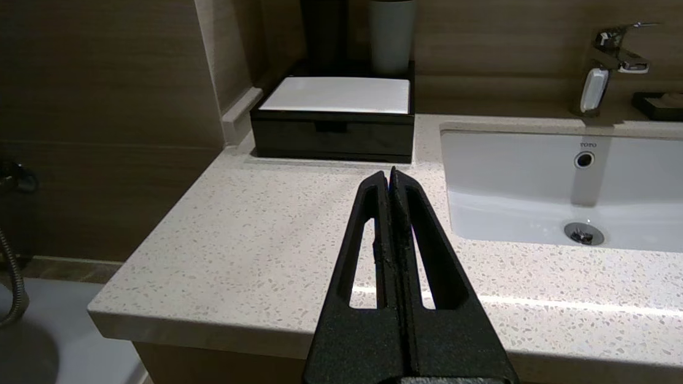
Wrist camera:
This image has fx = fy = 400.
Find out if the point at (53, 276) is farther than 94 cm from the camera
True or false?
false
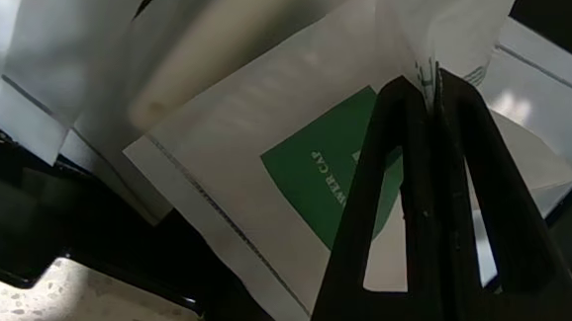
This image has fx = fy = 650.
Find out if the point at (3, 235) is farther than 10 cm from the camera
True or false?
true
